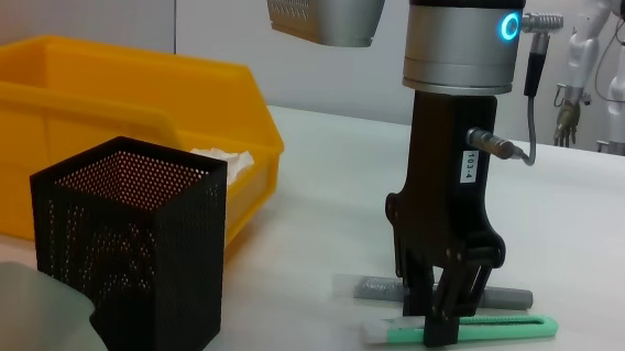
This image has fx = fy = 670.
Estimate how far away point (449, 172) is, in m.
0.343
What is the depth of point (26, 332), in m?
0.329
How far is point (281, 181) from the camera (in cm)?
62.1
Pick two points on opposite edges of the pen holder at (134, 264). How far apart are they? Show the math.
Real size ≈ 9.9 cm
Opposite edges: (37, 265), (223, 273)
Size in pixels = √((223 - 37)² + (273 - 265)²) = 186 px
